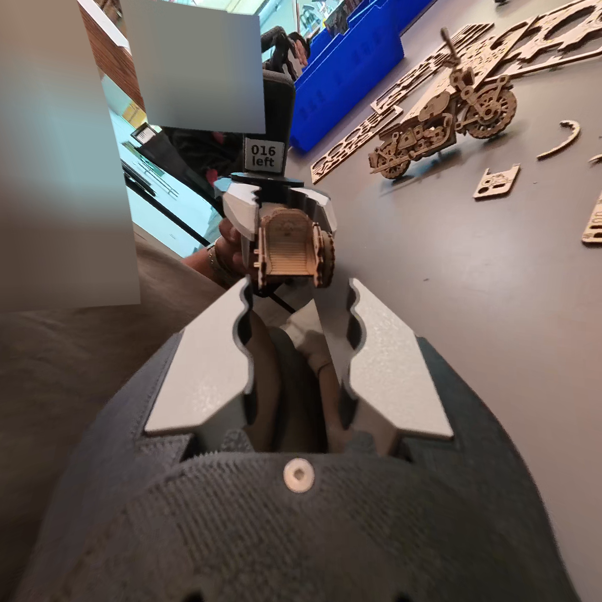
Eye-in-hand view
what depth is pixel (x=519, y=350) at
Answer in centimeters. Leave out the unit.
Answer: 12.5
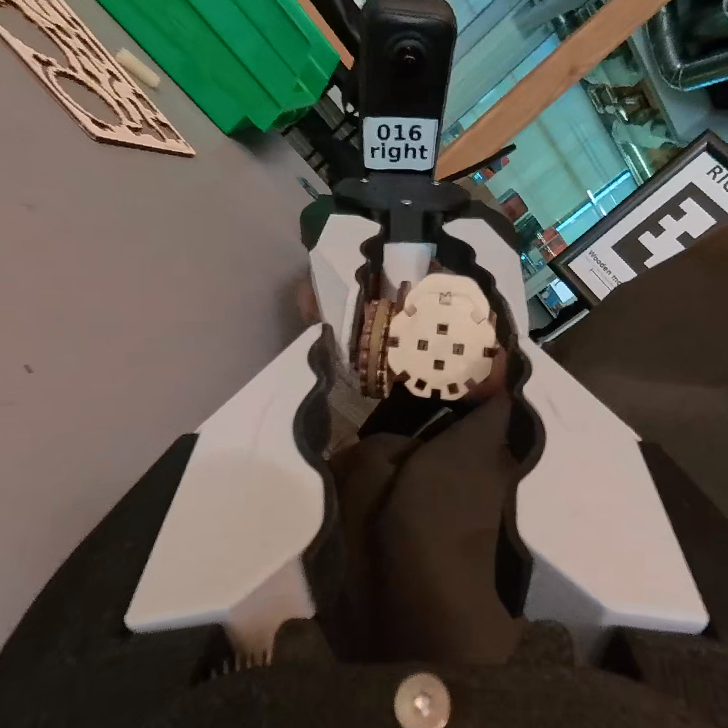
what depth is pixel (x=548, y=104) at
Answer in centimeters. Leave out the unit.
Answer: 248.2
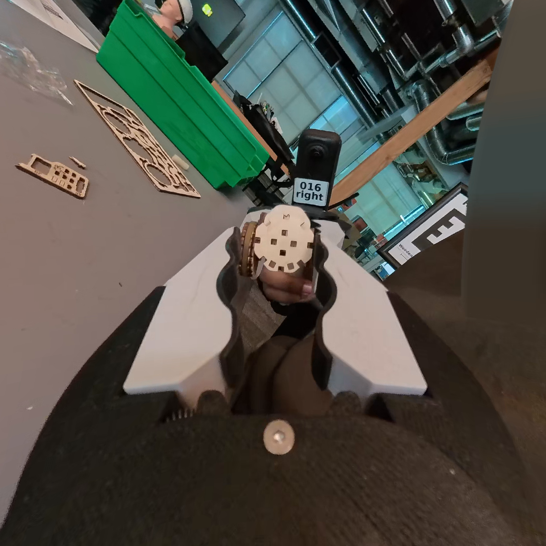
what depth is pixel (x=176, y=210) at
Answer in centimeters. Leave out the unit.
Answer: 30.4
